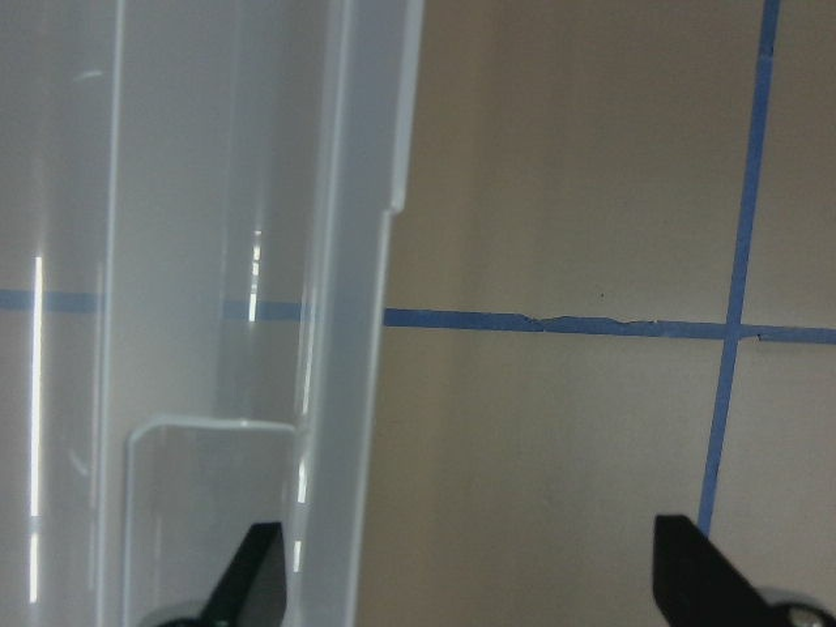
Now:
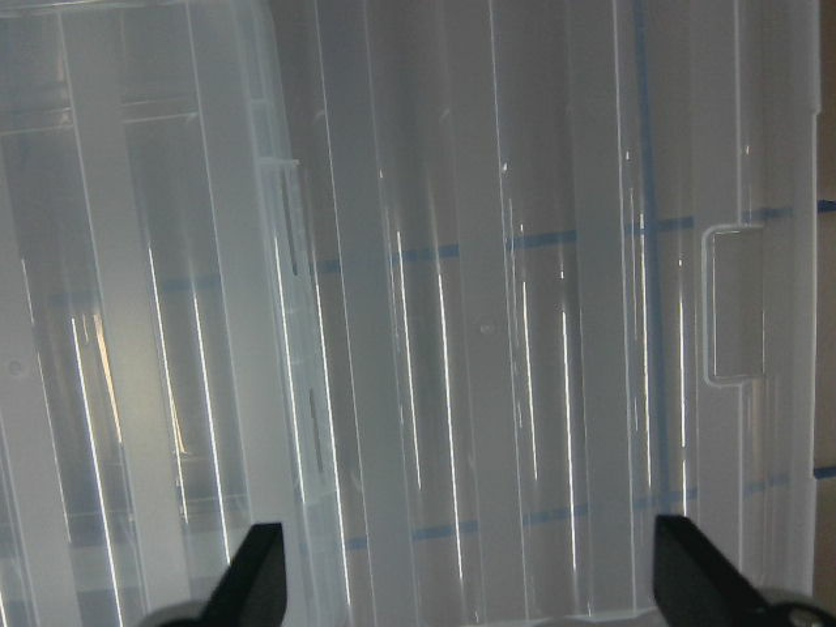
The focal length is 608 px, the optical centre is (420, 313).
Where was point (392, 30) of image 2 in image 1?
out of view
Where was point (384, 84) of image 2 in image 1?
out of view
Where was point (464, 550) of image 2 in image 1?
out of view
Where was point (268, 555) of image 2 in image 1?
on the gripper
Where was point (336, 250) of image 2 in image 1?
out of view
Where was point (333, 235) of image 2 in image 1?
out of view
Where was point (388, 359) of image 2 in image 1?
out of view
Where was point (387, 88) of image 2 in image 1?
out of view
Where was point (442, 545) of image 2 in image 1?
out of view
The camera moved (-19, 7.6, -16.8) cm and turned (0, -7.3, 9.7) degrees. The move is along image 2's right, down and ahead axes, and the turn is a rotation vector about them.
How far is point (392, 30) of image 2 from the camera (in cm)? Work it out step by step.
Match in image 1: out of view, so can't triangulate
Estimated depth ≈ 46.8 cm
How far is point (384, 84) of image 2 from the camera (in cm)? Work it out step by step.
Match in image 1: out of view, so can't triangulate
Estimated depth ≈ 47.3 cm
